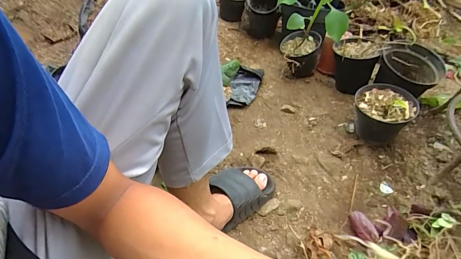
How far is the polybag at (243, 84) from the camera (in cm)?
99.1
